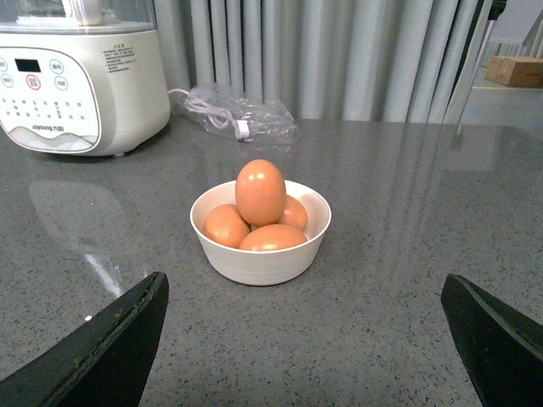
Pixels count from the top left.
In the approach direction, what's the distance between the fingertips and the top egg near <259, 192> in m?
around 0.161 m

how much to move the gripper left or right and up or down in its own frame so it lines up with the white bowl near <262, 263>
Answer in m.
0.015 m left; 0.087 m down

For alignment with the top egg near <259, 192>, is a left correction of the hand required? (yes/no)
yes

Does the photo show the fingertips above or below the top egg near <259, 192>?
below

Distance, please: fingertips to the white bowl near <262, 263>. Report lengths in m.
around 0.146 m

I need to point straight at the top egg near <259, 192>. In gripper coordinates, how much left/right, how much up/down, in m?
0.019 m left; 0.053 m down

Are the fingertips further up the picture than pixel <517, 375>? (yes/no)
yes

